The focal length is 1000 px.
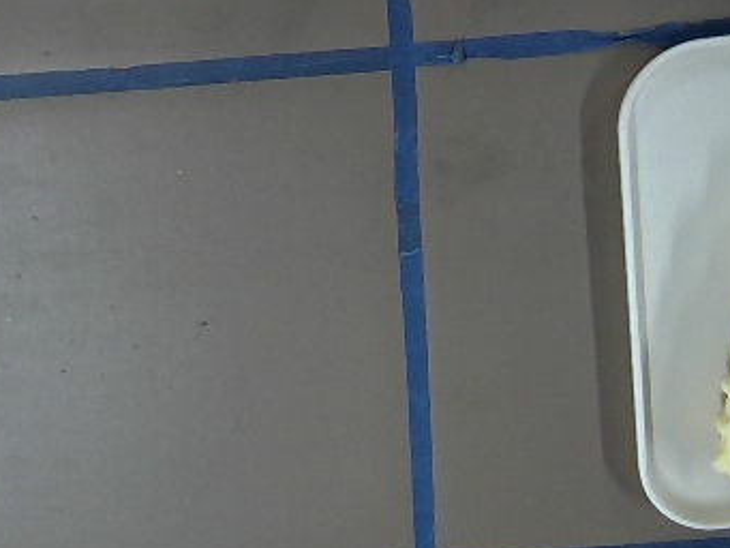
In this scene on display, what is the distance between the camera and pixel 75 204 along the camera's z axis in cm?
41.9

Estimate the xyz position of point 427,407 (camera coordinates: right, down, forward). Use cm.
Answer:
(2.8, 6.0, 45.2)

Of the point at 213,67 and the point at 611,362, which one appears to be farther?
the point at 611,362

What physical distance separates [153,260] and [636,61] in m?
0.22

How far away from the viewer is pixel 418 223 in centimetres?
43.0

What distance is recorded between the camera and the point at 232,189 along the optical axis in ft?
1.38

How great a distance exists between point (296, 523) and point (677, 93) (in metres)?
0.25

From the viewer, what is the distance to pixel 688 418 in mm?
458

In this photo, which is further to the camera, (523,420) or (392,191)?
(523,420)

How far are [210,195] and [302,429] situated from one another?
11.4 centimetres

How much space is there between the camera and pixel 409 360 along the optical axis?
1.463 feet

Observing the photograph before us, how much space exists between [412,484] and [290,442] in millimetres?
60

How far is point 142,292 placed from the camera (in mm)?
431

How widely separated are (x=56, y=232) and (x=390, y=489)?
0.623 feet

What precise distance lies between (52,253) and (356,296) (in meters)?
0.13

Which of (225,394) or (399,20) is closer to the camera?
(399,20)

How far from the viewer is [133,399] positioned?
44.4 centimetres

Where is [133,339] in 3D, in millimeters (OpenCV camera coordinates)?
(-102, 29, 437)

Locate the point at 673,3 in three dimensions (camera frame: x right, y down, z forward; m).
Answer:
(0.126, -0.111, 0.411)

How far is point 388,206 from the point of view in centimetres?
42.7

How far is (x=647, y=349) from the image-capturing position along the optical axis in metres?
0.45
